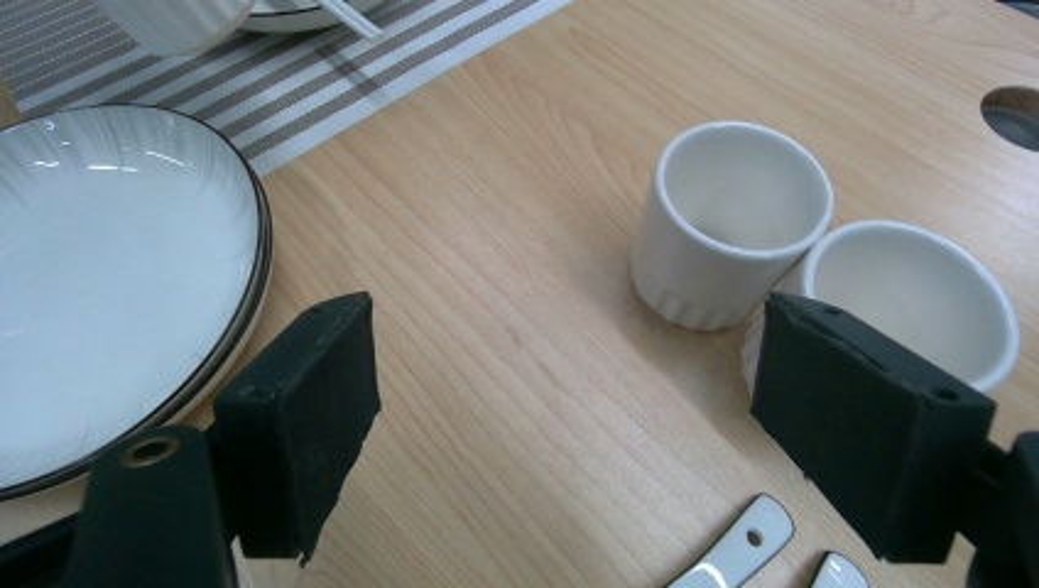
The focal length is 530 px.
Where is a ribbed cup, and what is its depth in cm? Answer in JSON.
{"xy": [733, 221], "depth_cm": 23.2}
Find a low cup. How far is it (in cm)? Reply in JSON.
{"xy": [905, 300], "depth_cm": 19.0}
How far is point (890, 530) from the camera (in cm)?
7.0
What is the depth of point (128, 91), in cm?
31.7
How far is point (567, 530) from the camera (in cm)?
20.0
